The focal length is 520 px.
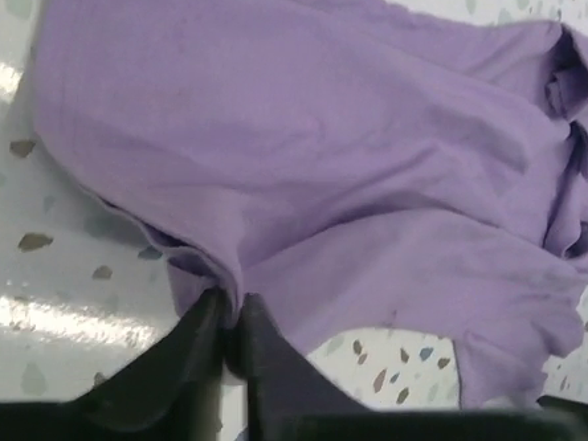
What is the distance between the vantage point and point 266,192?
319 millimetres

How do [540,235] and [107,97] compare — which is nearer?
[107,97]

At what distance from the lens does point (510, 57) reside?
0.457 metres

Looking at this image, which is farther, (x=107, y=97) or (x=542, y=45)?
(x=542, y=45)

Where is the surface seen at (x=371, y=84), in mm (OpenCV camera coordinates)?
(52, -93, 354)

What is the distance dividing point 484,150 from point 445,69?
0.092 meters

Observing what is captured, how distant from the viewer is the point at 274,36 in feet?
0.979

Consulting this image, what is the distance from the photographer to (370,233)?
38.1 centimetres

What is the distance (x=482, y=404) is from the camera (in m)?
0.537

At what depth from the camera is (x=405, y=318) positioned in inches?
16.97

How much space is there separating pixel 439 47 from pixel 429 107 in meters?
0.049

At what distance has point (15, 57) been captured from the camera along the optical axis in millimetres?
219

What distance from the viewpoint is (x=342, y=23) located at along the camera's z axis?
32.5 centimetres

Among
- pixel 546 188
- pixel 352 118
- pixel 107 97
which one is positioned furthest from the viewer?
pixel 546 188

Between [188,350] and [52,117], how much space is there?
7.02 inches

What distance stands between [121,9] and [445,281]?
0.343 m

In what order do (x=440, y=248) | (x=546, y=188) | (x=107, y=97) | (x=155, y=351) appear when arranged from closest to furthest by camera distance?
(x=155, y=351)
(x=107, y=97)
(x=440, y=248)
(x=546, y=188)

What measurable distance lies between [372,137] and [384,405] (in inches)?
8.84

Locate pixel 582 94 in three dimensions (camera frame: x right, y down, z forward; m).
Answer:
(0.278, -0.122, 0.512)

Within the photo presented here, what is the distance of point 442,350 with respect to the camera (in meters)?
0.477

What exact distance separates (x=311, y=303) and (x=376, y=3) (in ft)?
0.682

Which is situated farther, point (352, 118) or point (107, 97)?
point (352, 118)

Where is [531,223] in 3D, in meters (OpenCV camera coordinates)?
(0.241, 0.003, 0.538)
